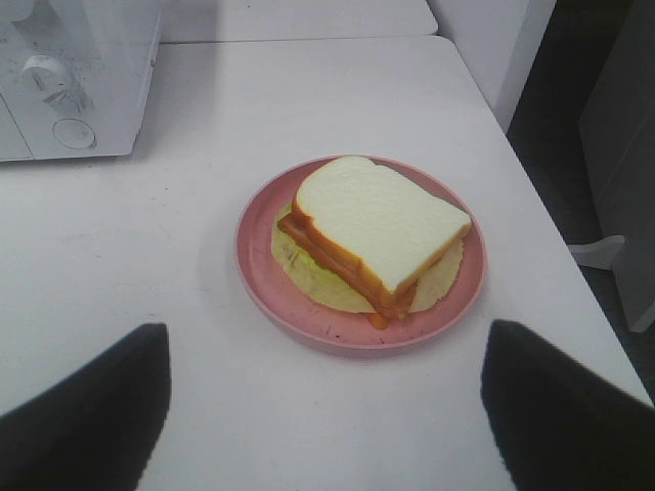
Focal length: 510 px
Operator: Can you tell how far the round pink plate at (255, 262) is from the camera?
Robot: 432 mm
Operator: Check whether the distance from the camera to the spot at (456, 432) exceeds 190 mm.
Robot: Yes
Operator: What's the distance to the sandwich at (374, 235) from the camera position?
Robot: 400 mm
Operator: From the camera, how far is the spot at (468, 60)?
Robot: 665 mm
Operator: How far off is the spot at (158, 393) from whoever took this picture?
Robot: 110 mm
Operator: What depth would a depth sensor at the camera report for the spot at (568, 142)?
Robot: 1557 mm
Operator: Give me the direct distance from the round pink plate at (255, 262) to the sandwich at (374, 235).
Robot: 106 mm
